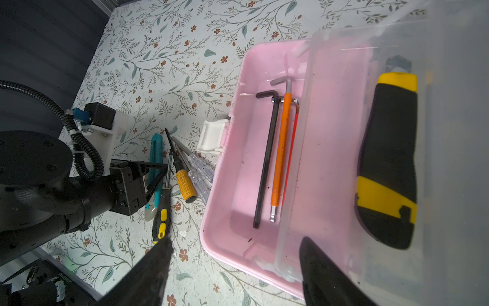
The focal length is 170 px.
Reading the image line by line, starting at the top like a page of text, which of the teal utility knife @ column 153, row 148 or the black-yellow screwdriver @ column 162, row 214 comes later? the black-yellow screwdriver
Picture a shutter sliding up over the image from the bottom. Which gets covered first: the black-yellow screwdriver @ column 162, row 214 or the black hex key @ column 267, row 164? the black-yellow screwdriver
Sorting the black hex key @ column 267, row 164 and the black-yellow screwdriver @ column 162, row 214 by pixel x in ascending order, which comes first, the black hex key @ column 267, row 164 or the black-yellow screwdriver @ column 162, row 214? the black-yellow screwdriver
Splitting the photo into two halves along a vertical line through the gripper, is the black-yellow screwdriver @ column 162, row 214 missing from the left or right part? right
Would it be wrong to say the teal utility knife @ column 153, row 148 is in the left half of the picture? no
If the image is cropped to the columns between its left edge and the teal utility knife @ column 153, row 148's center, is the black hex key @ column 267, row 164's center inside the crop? no
